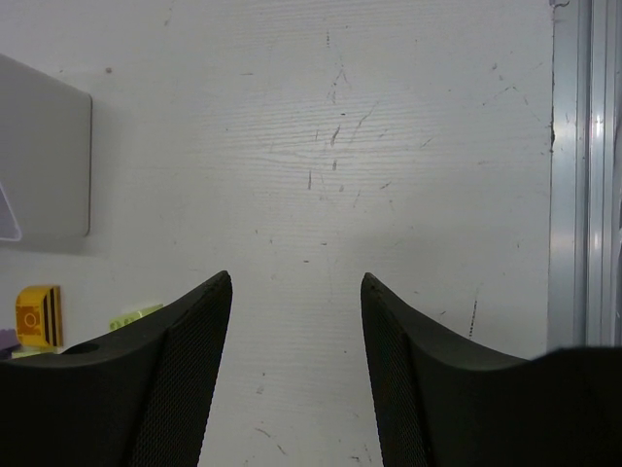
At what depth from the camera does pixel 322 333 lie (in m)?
0.328

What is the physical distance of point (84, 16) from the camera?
370mm

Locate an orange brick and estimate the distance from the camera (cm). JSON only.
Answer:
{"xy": [39, 315], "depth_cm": 37.1}

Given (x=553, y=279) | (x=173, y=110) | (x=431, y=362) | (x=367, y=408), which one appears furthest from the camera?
(x=173, y=110)

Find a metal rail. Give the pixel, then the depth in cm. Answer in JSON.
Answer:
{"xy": [583, 175], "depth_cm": 28.5}

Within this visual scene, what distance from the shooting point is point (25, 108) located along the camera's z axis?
0.995 ft

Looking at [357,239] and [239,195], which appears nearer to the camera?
[357,239]

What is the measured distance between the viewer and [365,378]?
1.055ft

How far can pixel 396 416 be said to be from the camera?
88 mm

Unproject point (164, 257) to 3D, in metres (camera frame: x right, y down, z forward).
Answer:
(-0.139, 0.017, 0.359)

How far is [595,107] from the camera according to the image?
0.926ft

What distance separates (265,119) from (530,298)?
261 mm

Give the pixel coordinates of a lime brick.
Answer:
(137, 315)

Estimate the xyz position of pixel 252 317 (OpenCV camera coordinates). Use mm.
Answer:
(-53, 70, 342)

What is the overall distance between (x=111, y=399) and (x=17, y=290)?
43.9 centimetres

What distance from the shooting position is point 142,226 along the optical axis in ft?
1.193

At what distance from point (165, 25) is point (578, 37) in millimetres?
346

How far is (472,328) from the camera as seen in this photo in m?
0.301

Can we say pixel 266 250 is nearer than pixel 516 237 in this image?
No

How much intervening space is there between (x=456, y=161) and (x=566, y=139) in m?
0.081
